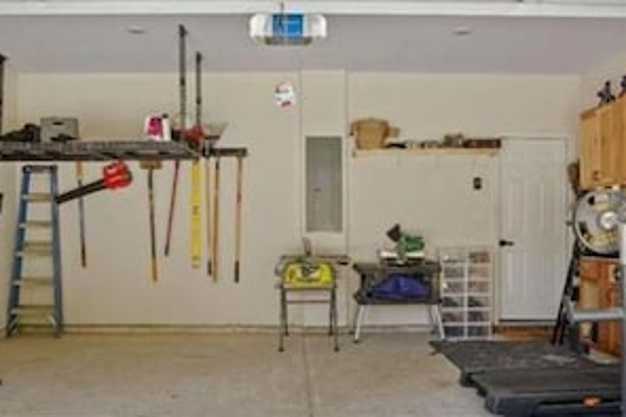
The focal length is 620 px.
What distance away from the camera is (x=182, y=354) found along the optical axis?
18.7ft

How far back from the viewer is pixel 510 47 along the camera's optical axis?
228 inches

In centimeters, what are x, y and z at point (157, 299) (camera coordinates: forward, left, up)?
(671, 171, -101)

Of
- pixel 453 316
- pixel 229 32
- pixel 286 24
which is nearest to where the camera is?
pixel 286 24

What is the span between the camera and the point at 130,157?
6.25 metres

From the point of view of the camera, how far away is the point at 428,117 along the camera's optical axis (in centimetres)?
688

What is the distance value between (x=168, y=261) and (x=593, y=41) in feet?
15.5

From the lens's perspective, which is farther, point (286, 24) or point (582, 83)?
point (582, 83)

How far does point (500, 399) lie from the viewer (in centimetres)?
374

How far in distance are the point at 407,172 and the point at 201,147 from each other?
2.29 meters

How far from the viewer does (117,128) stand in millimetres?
6768

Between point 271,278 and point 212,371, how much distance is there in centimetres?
184

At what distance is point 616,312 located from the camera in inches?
115

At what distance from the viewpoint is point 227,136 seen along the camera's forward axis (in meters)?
6.79

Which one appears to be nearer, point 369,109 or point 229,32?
point 229,32

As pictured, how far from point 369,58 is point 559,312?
332 cm

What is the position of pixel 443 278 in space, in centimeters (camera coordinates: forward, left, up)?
(658, -139, -75)

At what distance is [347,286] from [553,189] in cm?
253

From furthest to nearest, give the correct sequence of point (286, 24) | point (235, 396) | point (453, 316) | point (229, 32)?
point (453, 316)
point (229, 32)
point (235, 396)
point (286, 24)

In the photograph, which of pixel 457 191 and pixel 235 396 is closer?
pixel 235 396

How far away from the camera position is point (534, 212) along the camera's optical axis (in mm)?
6881

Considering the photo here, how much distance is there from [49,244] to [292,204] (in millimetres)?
2693

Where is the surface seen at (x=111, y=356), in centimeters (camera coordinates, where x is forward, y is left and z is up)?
(559, 186, -137)
